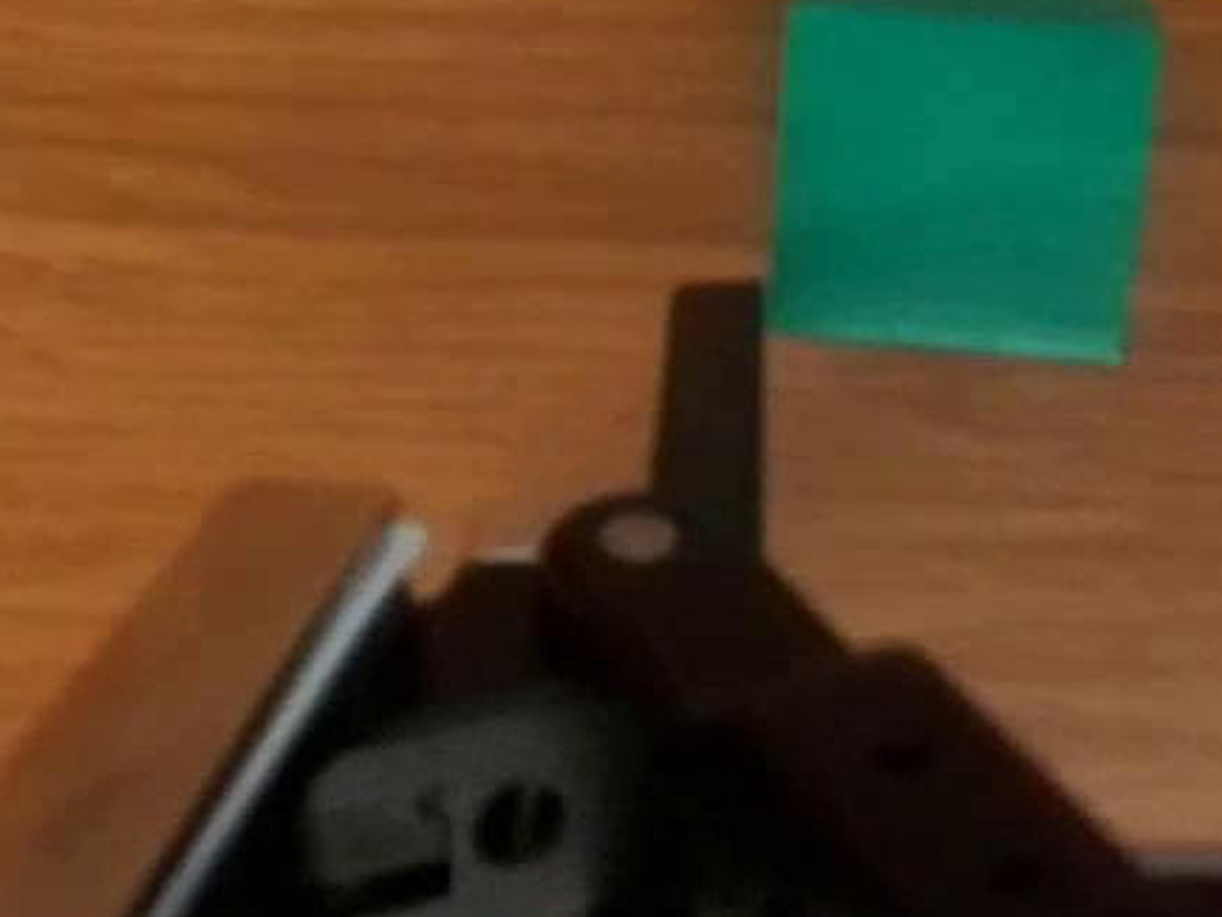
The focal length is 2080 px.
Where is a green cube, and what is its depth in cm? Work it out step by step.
Pixel: (966, 43)
Edge pixels: (780, 129), (1146, 160)
Size in pixels = sqrt((1146 - 780)^2 + (160 - 129)^2) = 367 px
True size: about 3.1 cm
Depth = focal length * true size / size in pixels = 2080 * 3.1 / 367 = 17.6 cm
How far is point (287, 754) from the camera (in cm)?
10.1
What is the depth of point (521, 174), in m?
0.211
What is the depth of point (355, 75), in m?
0.209
